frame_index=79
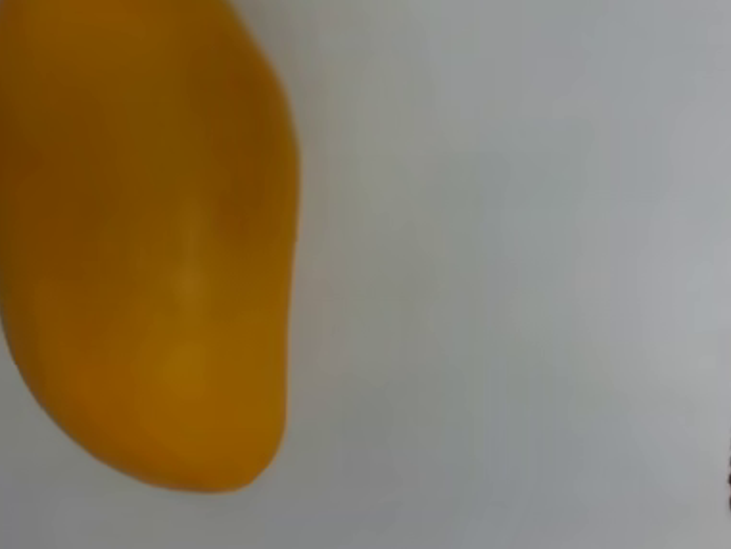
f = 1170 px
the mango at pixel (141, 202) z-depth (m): 0.238
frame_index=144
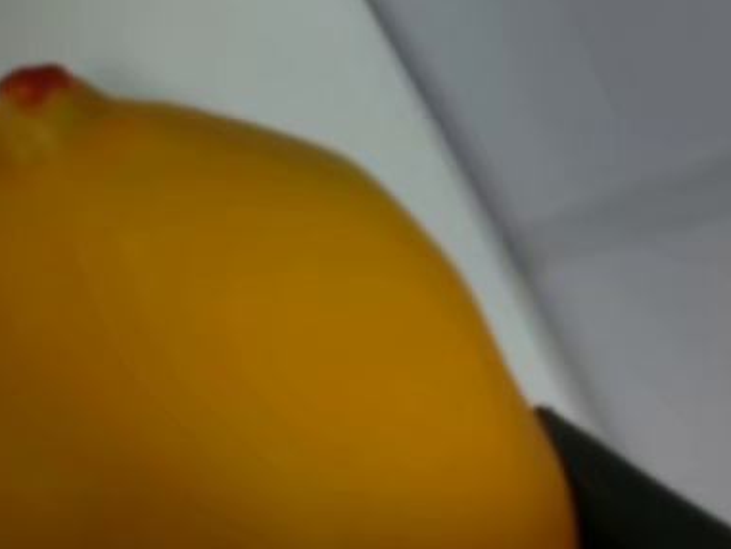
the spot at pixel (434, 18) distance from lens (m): 0.496
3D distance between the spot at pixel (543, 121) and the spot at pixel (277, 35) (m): 0.127
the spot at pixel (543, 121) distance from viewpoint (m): 0.513
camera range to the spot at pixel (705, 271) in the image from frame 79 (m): 0.278
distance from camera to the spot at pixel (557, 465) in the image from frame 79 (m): 0.287
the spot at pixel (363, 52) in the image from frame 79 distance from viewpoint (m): 0.276
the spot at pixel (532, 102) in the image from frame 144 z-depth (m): 0.512
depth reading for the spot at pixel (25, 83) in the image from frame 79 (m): 0.234
